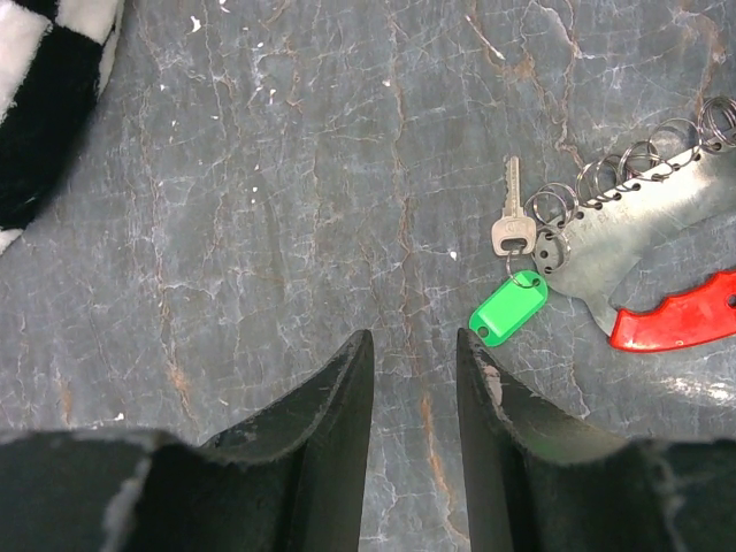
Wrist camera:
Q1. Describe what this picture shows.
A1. Two dark gripper fingers point over a cracked grey surface with a key on a green tag, a metal tool with a red handle and several wire rings, and a black-and-white checked fuzzy item in the corner.

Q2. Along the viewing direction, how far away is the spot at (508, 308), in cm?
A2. 25.3 cm

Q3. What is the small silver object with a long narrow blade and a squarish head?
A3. It is a key.

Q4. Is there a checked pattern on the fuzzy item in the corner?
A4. Yes, it has a black-and-white checked pattern.

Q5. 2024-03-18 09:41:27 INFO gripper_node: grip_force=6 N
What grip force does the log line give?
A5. The log line gives a grip force of 6 N.

